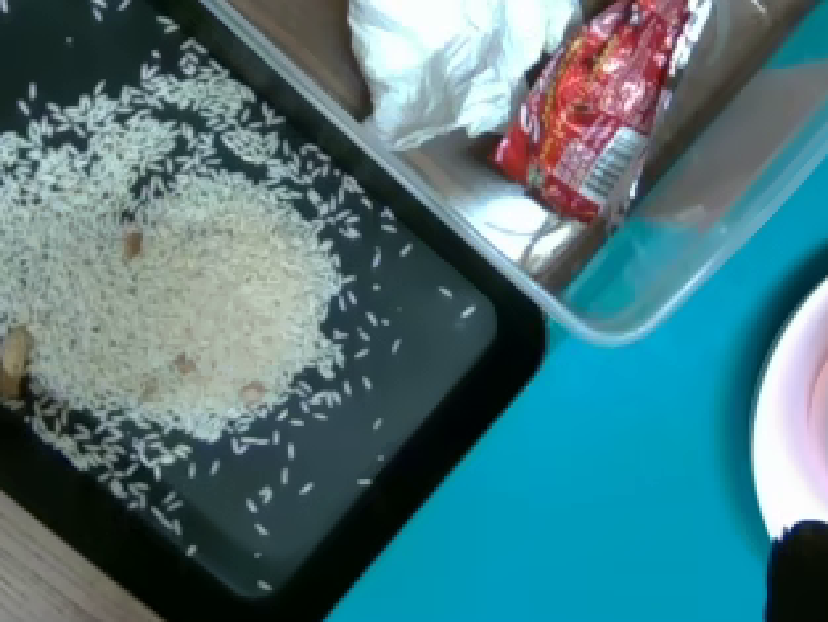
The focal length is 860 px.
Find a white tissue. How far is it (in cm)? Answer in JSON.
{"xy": [461, 1], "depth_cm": 31.0}
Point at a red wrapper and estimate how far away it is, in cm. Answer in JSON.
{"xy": [575, 144], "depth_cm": 32.8}
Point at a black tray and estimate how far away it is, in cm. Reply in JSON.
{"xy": [244, 591], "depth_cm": 36.6}
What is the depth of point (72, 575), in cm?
36.3
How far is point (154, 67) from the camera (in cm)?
35.3
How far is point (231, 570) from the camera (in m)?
0.367
